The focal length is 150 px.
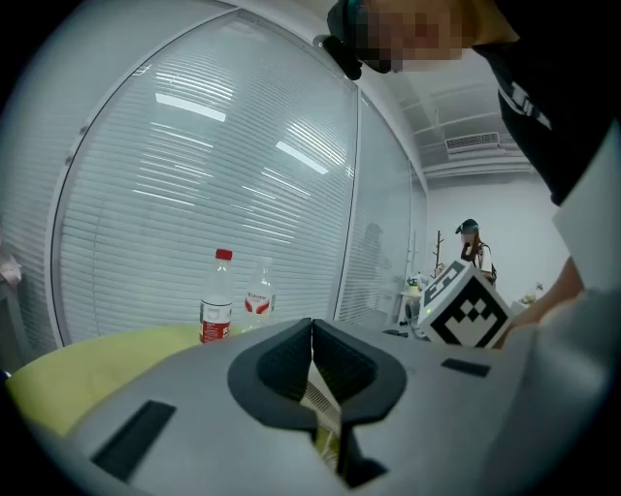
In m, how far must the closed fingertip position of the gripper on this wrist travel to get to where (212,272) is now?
0.24

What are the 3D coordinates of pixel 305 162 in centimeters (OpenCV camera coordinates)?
(-2.2, -34.7, 54.5)

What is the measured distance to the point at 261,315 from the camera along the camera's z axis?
0.28m

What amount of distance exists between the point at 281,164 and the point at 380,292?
1.00m

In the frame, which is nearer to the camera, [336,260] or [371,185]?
[336,260]

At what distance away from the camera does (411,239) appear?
1.38 metres

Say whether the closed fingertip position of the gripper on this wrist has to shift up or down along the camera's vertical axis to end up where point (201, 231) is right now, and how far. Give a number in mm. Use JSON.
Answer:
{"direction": "up", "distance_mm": 99}

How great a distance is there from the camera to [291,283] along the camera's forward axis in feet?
1.75

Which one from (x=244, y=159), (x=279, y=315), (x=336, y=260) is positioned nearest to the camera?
(x=244, y=159)

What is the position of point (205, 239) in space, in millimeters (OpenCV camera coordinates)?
(-296, -21, 360)

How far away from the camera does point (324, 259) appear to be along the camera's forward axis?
62.7 cm

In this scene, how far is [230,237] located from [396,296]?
137.7 cm

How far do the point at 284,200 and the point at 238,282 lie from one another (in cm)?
31.9

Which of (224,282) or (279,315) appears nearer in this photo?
(224,282)

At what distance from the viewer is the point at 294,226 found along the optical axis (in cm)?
53.1

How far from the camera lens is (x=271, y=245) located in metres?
0.48

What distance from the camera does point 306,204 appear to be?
557 millimetres

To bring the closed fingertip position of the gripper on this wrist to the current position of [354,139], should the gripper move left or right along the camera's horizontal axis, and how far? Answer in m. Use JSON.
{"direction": "right", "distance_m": 0.256}

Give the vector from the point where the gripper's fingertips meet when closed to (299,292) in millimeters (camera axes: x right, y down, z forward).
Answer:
(-52, 123, 448)

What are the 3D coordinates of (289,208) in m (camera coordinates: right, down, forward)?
(-0.076, -0.140, 0.516)

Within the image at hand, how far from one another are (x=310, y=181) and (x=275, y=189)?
6.41 inches

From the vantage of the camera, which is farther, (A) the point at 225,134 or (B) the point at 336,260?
(B) the point at 336,260

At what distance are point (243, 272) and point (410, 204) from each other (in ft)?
5.43

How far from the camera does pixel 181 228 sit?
0.32 meters

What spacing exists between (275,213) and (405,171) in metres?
1.53

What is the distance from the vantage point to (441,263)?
1.72m

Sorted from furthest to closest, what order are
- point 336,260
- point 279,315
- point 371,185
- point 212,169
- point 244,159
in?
point 371,185 → point 336,260 → point 279,315 → point 244,159 → point 212,169
